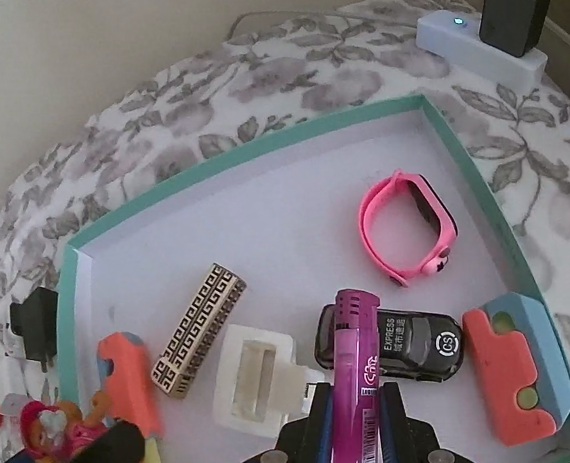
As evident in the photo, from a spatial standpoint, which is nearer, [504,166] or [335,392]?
[335,392]

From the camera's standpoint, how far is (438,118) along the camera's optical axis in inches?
7.80

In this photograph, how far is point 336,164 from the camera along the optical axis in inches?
9.12

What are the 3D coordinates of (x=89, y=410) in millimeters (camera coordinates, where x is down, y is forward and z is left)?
(118, 201, 152)

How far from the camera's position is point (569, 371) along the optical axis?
10.6 cm

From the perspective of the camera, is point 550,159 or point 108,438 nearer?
point 108,438

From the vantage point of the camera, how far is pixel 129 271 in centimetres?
24.8

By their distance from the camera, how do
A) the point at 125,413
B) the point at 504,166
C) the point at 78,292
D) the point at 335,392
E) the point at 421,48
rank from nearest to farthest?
the point at 335,392 < the point at 125,413 < the point at 504,166 < the point at 78,292 < the point at 421,48

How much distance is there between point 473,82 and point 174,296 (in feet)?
0.938

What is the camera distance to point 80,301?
24.4 cm

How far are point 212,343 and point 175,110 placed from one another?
0.819 ft

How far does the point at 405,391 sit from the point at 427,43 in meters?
0.296

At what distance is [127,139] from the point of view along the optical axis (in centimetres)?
34.4

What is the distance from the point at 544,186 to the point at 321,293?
0.165 meters

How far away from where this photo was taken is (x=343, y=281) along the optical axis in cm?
19.1

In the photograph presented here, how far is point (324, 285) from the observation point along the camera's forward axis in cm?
19.3

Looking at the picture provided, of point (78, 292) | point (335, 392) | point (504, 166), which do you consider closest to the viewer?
point (335, 392)

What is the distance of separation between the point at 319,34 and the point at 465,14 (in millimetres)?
169

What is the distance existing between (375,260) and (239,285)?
0.259 ft

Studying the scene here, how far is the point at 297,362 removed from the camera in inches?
6.99

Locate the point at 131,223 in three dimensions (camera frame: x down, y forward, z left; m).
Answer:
(-0.011, 0.257, 0.122)

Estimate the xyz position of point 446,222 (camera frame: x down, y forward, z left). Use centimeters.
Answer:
(-0.7, 16.8, -8.3)

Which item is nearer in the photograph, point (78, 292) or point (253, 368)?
point (253, 368)
